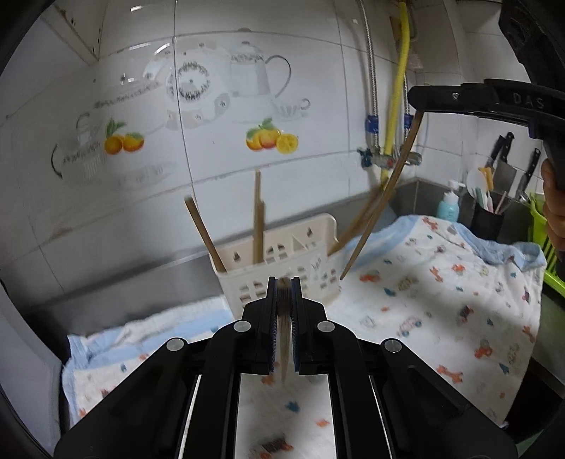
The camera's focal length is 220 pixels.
Distance (the pale blue bottle near (x=448, y=207), the yellow hose near (x=395, y=105)): 308 mm
camera depth of point (x=327, y=177): 446 mm
the pale blue bottle near (x=448, y=207) minus the yellow hose near (x=395, y=105) depth: 74 mm
